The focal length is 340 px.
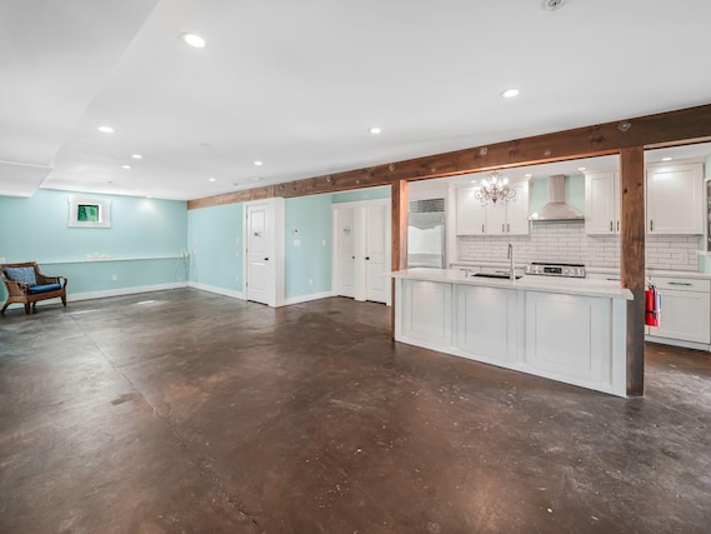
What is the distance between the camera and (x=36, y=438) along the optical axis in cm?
234

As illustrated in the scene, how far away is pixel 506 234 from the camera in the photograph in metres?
5.69

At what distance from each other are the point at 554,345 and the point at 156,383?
3830 millimetres

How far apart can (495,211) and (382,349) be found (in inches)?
126

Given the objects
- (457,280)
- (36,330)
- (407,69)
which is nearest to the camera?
(407,69)

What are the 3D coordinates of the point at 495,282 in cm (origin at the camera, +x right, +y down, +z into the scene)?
(149, 16, 360)

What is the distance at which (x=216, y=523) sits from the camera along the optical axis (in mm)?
1612

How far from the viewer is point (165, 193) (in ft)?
25.2

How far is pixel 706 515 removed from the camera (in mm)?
1667

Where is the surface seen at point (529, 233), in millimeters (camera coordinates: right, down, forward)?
(2838, -554, 5537)

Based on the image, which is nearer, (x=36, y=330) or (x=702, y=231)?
(x=702, y=231)

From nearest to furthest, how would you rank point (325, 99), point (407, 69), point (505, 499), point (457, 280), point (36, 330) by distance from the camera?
1. point (505, 499)
2. point (407, 69)
3. point (325, 99)
4. point (457, 280)
5. point (36, 330)

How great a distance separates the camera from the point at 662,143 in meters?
2.83

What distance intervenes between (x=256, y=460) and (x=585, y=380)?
2914mm

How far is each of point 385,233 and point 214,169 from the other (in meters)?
3.60

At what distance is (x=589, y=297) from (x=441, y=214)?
11.4ft

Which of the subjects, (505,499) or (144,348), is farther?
(144,348)

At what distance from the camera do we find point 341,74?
2.20 metres

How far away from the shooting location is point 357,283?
7.63 m

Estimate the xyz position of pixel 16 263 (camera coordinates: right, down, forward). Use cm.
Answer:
(-657, -8, 660)

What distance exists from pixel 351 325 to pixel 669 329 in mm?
4111

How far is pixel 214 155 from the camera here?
4343 mm

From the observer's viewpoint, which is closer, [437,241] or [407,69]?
[407,69]
